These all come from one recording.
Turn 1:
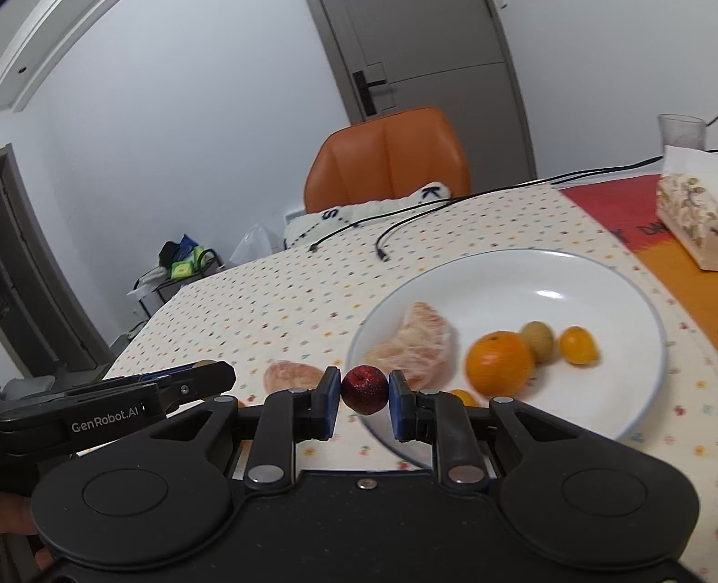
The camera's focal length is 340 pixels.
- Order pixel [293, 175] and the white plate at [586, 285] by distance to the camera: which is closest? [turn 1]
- the white plate at [586, 285]
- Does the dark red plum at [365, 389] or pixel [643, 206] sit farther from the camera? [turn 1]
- pixel [643, 206]
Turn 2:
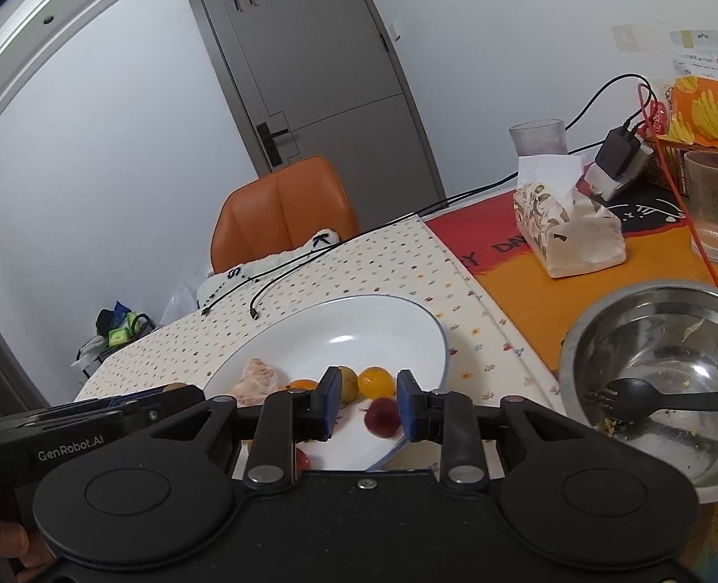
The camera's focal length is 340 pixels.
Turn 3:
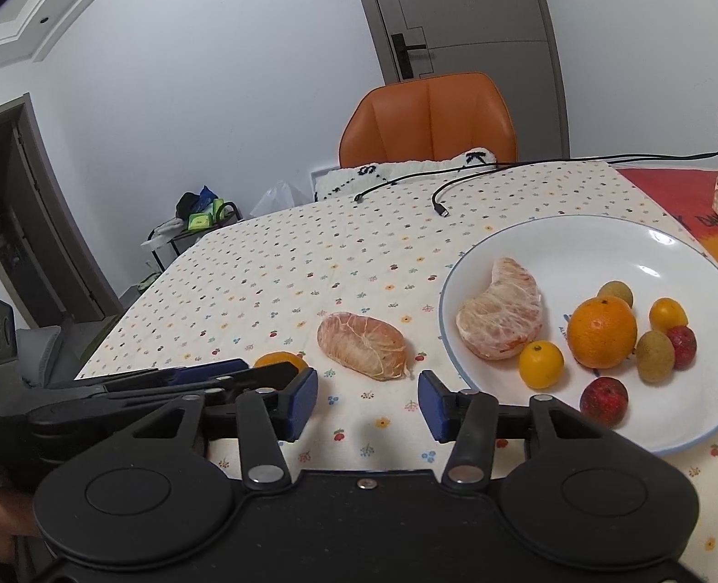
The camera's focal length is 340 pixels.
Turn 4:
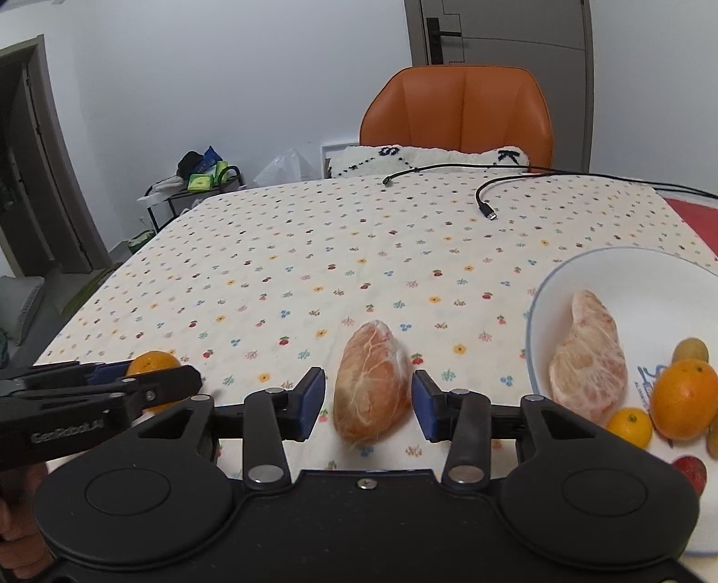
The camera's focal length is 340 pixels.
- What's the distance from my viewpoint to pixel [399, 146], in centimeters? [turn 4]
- around 73.8 centimetres
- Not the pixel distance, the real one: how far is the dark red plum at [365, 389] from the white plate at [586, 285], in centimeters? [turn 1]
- around 19.6 centimetres
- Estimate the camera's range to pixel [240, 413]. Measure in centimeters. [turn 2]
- around 8.8 centimetres
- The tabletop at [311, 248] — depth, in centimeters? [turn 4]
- around 31.8 centimetres
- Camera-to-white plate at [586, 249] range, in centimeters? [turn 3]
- around 22.0 centimetres
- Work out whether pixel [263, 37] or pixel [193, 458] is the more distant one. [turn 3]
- pixel [263, 37]
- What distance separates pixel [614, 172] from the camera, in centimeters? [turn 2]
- around 35.0 centimetres
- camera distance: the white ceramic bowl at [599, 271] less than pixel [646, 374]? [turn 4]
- no
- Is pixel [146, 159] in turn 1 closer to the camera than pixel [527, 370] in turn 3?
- no
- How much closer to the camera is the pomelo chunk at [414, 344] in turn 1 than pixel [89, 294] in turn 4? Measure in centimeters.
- 168.5 centimetres
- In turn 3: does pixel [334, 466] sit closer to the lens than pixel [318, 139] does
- yes
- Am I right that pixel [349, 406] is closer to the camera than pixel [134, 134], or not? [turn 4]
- yes
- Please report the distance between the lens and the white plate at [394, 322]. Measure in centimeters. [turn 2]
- around 27.5 centimetres
